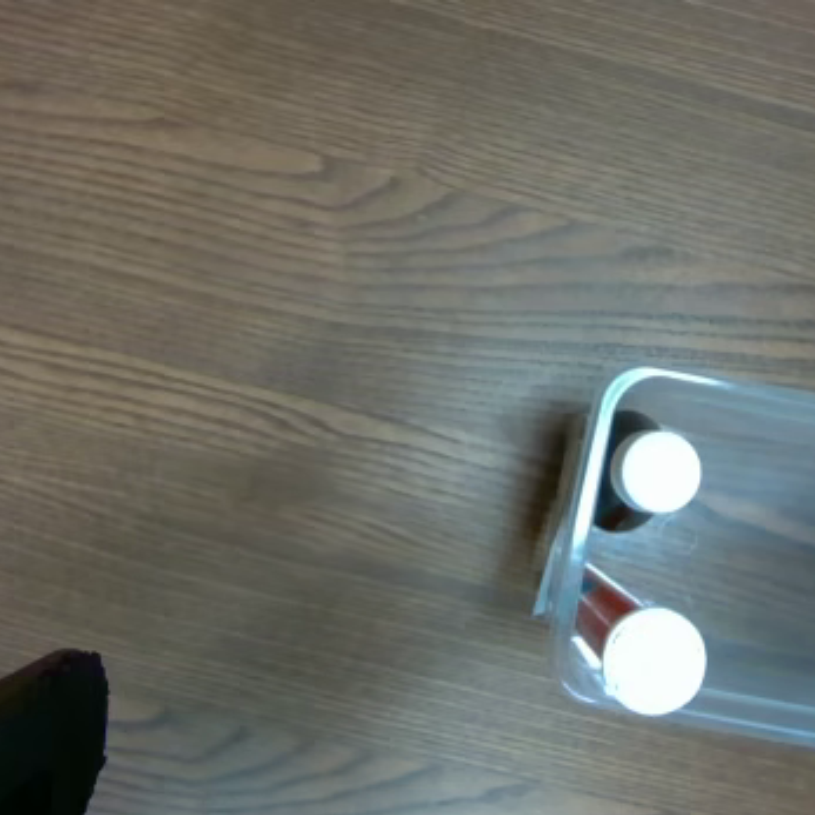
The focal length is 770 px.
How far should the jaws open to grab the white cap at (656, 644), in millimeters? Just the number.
34
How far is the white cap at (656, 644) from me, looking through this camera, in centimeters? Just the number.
24.5
